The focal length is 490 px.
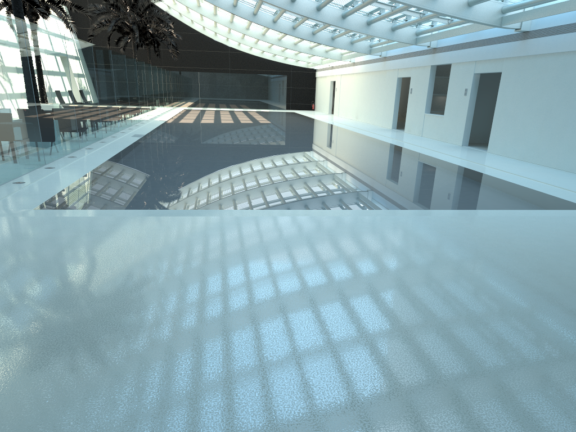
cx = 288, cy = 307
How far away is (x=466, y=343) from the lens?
3.44m

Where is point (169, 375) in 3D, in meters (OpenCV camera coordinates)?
(-0.72, 0.41, 2.95)

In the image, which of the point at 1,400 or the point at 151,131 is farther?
the point at 151,131

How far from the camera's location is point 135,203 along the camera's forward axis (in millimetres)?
7362

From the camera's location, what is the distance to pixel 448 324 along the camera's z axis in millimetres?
3719

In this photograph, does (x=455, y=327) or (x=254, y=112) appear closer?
(x=455, y=327)

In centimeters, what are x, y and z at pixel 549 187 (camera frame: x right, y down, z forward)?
(519, -237, 972)

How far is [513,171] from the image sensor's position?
37.8 feet

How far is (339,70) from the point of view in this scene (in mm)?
33202

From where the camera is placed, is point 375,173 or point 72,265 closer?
point 72,265

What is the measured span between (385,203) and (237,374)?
566 centimetres

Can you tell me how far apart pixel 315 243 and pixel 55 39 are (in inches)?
373

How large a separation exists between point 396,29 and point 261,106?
24366 millimetres

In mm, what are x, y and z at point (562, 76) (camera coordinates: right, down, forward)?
(6632, -5563, 11837)

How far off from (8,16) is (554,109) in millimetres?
12044

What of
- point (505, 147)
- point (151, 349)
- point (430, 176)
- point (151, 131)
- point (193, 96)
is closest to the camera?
point (151, 349)

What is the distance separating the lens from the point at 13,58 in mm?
8730

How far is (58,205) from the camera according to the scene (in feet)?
23.4

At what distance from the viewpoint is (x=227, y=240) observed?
220 inches

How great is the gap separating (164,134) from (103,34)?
88.3ft

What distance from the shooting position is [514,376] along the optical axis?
3.06m

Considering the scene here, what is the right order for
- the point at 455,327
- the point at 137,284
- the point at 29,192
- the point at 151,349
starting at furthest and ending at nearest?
the point at 29,192 → the point at 137,284 → the point at 455,327 → the point at 151,349

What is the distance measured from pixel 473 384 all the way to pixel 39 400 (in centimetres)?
249
